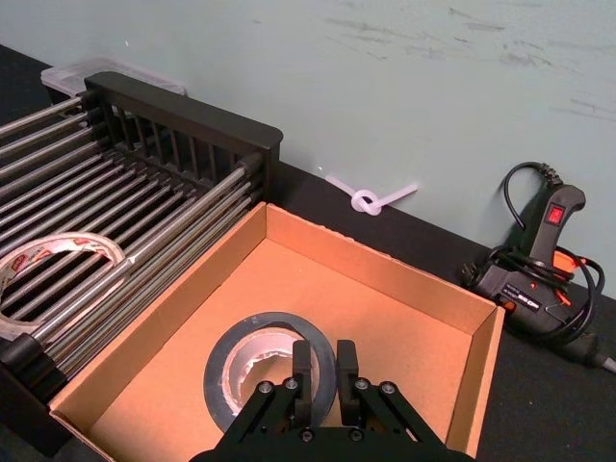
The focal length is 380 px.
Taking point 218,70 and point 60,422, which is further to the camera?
point 218,70

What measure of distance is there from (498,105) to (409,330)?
0.180 metres

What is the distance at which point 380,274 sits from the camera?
0.983 ft

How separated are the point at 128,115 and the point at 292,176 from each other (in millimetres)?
175

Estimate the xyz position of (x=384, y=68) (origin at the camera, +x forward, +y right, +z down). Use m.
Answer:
(0.306, 0.060, -0.136)

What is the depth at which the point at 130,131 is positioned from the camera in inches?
15.17

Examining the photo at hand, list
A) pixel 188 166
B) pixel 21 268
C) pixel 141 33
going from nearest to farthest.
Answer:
pixel 21 268 → pixel 188 166 → pixel 141 33

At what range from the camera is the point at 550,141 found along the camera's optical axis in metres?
0.274

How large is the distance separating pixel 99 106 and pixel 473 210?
0.369 meters

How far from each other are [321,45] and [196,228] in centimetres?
19.1

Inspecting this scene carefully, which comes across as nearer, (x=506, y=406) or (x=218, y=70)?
(x=506, y=406)

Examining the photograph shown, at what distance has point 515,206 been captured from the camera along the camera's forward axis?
317mm

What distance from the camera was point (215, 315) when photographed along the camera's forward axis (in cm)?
28.4

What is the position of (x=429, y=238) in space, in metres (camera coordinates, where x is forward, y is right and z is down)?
(0.361, 0.114, 0.001)

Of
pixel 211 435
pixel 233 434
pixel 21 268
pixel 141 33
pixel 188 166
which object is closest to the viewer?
pixel 233 434

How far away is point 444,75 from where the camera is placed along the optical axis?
11.22 inches

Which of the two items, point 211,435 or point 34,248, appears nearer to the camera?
point 211,435

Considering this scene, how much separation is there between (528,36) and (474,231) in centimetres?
16.8

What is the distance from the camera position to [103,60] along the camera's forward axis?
492 millimetres

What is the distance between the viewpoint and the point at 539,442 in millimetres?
235

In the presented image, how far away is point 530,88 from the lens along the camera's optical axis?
260mm

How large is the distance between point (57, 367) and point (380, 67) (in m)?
0.300

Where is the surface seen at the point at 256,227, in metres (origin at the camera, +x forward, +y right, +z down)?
(0.322, -0.046, -0.008)
